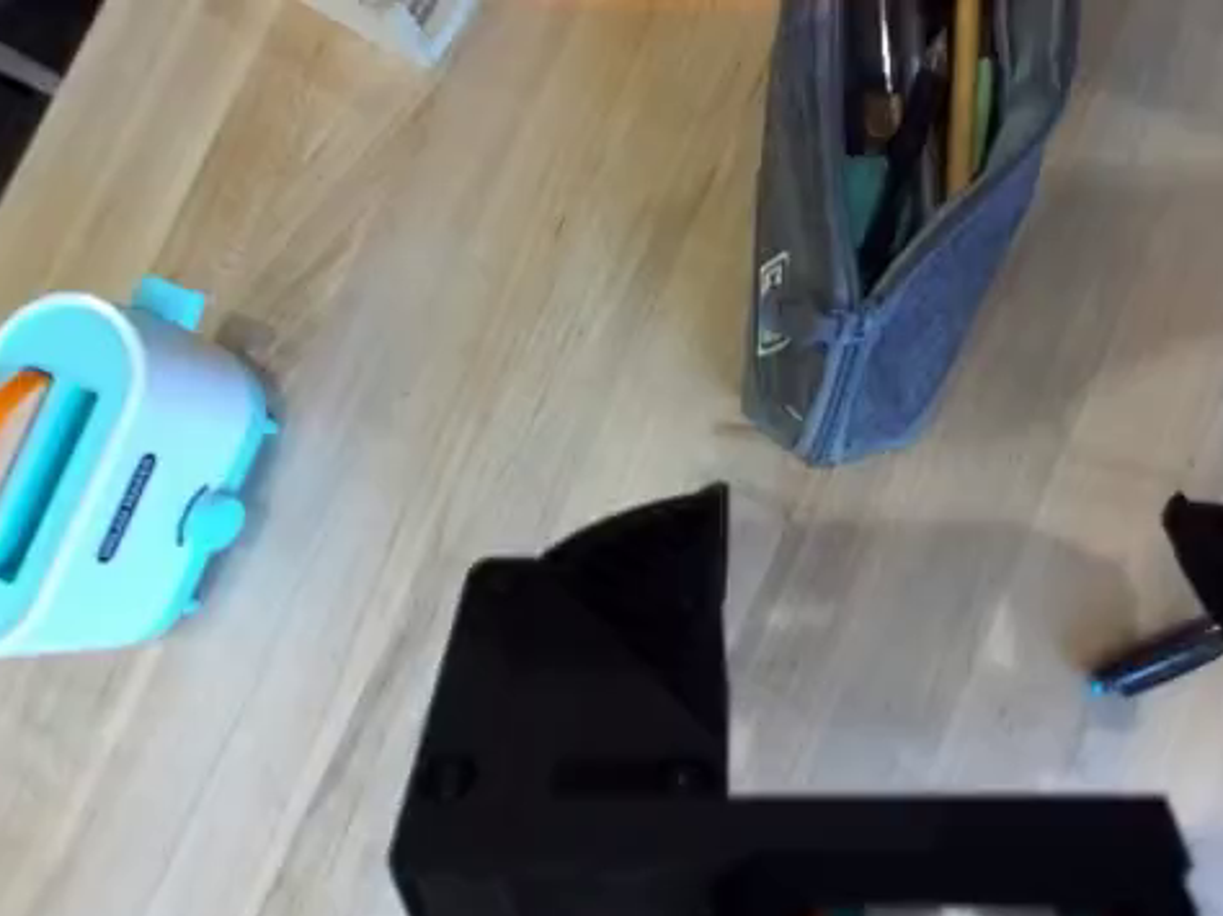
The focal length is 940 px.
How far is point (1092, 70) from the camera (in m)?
0.41
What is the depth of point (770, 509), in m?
0.40
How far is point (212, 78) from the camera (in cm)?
45.1
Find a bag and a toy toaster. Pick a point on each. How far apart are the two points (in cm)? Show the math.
Bag: at (857, 344), depth ≈ 31.5 cm
Toy toaster: at (112, 427), depth ≈ 33.2 cm
Difference across the image ≈ 26.2 cm
Depth difference = 33.2 − 31.5 = 1.7 cm
Distance = √(difference across the image² + depth difference²) = √(26.2² + 1.7²) = 26.3 cm
